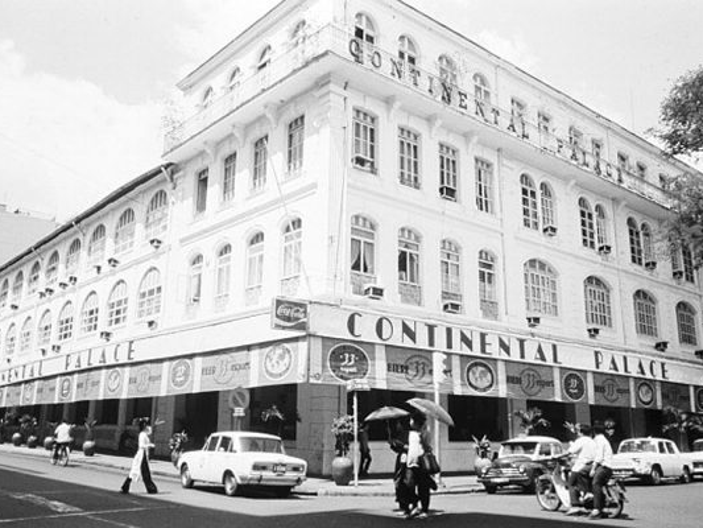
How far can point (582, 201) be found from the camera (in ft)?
94.2

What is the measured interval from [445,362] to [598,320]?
394 inches

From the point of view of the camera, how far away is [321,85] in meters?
20.4

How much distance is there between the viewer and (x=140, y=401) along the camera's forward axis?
1122 inches

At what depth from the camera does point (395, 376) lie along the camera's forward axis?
19.5 meters

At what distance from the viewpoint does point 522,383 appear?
23.1 metres

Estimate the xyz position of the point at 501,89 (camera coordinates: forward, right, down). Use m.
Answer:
(26.14, 5.96, -6.93)

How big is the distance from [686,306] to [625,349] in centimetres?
753

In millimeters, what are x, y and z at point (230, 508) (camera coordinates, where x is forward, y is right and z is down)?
(11605, -2160, 4353)

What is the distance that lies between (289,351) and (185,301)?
8.29m

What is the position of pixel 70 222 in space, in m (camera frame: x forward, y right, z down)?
(35.34, -15.32, -2.26)

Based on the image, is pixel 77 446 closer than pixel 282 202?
No

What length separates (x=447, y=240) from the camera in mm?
22638

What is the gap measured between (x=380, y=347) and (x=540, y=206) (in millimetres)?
10878

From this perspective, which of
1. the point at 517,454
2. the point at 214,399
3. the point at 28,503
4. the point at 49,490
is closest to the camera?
the point at 28,503

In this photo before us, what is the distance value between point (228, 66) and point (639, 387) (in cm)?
2136

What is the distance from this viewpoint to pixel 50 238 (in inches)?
1501

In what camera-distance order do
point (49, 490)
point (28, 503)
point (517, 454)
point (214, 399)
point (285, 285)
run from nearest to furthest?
point (28, 503) → point (49, 490) → point (517, 454) → point (285, 285) → point (214, 399)

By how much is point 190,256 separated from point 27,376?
1731 cm

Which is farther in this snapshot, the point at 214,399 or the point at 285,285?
the point at 214,399

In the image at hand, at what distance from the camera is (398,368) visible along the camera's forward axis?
64.2 ft

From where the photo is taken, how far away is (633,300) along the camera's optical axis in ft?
96.9

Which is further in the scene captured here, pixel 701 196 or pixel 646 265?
pixel 646 265
